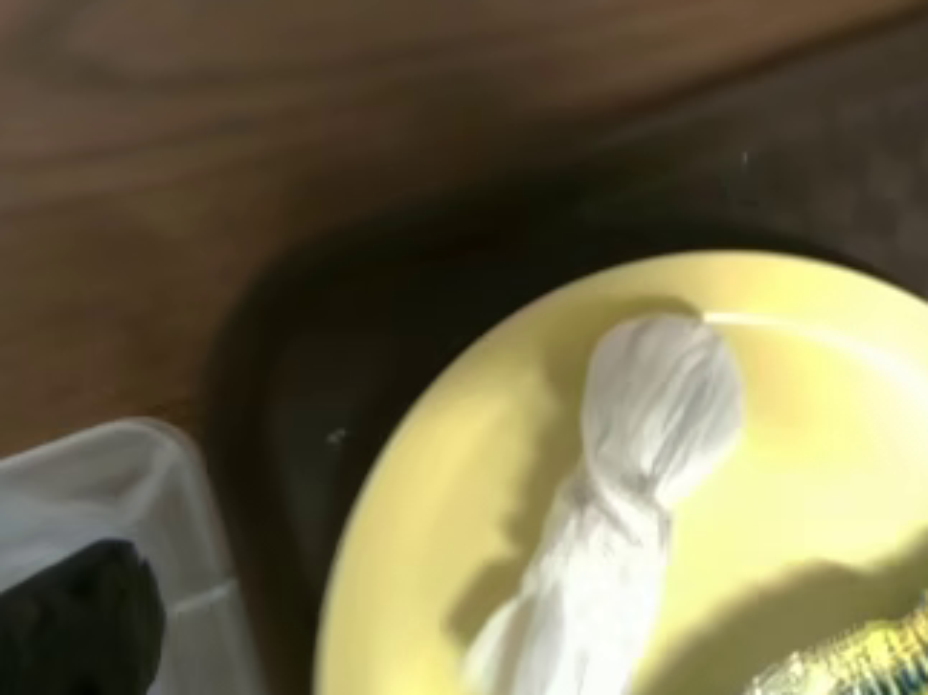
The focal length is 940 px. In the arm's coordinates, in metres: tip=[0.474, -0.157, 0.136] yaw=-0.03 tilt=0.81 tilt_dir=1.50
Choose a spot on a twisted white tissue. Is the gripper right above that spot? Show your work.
Twisted white tissue: at (619, 492)
Spot straight below the gripper: (557, 594)
Gap right in the picture: about 0.013 m
Gap up in the picture: about 0.020 m
Picture right, in the arm's axes = (cos(yaw), sin(yaw)) = (cos(-0.03), sin(-0.03)) = (1.000, -0.030)
Picture up, in the arm's axes = (-sin(yaw), cos(yaw)) = (0.030, 1.000)
Move = gap right * picture right + gap up * picture up = 0.013 * (1.000, -0.030) + 0.020 * (0.030, 1.000) = (0.014, 0.020) m
Target = tip + move = (0.474, -0.157) + (0.014, 0.020) = (0.488, -0.137) m
Distance to move = sqrt(0.014^2 + 0.020^2) = 0.024 m
Lined up (within 0.02 m)? 0.024 >= 0.02, so no
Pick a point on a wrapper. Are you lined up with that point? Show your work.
Wrapper: at (892, 687)
Spot straight below the gripper: (557, 594)
Gap right in the picture: about 0.077 m
Gap up in the picture: about -0.021 m
Picture right, in the arm's axes = (cos(yaw), sin(yaw)) = (cos(-0.03), sin(-0.03)) = (1.000, -0.030)
Picture up, in the arm's axes = (-sin(yaw), cos(yaw)) = (0.030, 1.000)
Move = gap right * picture right + gap up * picture up = 0.077 * (1.000, -0.030) + (-0.021) * (0.030, 1.000) = (0.076, -0.023) m
Target = tip + move = (0.474, -0.157) + (0.076, -0.023) = (0.550, -0.180) m
Distance to move = sqrt(0.076^2 + (-0.023)^2) = 0.079 m
Lined up (within 0.02 m)? 0.079 >= 0.02, so no
